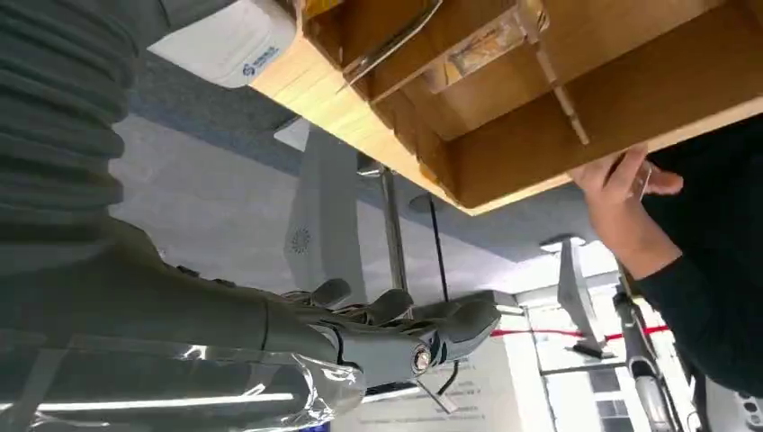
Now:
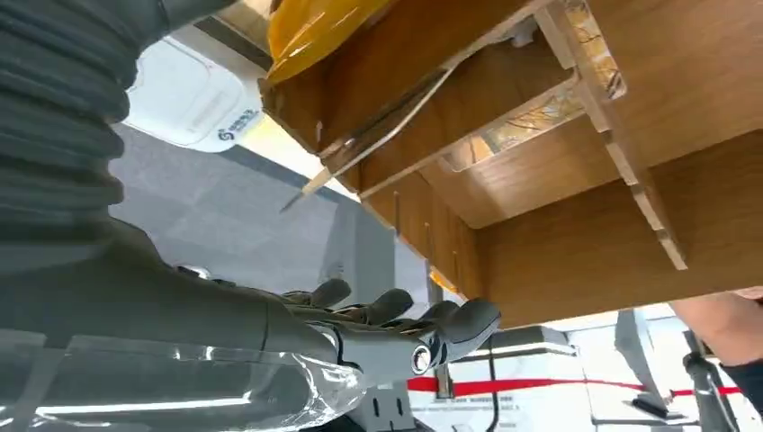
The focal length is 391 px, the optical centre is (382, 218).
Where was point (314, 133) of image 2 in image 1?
[338, 55]
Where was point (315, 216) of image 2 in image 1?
[277, 189]
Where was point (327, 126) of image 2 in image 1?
[346, 51]
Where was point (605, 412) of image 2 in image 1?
[550, 364]
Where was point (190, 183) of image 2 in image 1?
[142, 159]
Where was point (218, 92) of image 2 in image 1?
[249, 29]
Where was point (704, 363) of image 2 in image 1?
[629, 301]
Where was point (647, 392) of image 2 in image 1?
[585, 338]
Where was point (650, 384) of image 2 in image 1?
[587, 330]
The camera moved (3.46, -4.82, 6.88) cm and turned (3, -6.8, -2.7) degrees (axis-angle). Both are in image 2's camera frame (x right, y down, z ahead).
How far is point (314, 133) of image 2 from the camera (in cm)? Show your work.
Match in image 1: (338, 55)
Lens distortion: small
Without the rotation = (338, 55) rotated by (-3, 6.8, 2.7) degrees = (392, 79)
Shift in x = 392 - 314 = 78 px
Pixels from centre = 392 - 382 = 10 px
Depth = (focal length * move right - pixels from centre * move ahead) / shift = (391 * 3.46 - 10 * 6.88) / 78 = (1352.86 - 68.8) / 78 = 1284.06 / 78 = 16.5 cm
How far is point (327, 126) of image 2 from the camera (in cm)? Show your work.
Match in image 1: (346, 51)
Lens distortion: small
Without the rotation = (346, 51) rotated by (-3, 6.8, 2.7) degrees = (400, 75)
Shift in x = 400 - 327 = 73 px
Pixels from centre = 400 - 382 = 18 px
Depth = (focal length * move right - pixels from centre * move ahead) / shift = (391 * 3.46 - 18 * 6.88) / 73 = (1352.86 - 123.84) / 73 = 1229.02 / 73 = 16.8 cm
